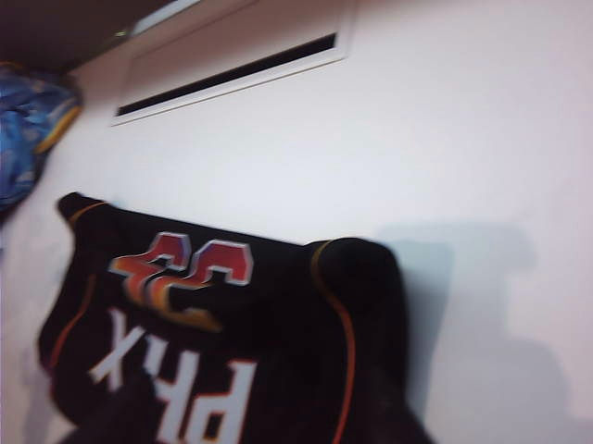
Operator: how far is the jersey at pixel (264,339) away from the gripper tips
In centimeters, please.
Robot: 19.9
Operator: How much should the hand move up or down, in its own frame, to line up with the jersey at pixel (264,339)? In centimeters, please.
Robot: down by 13.9
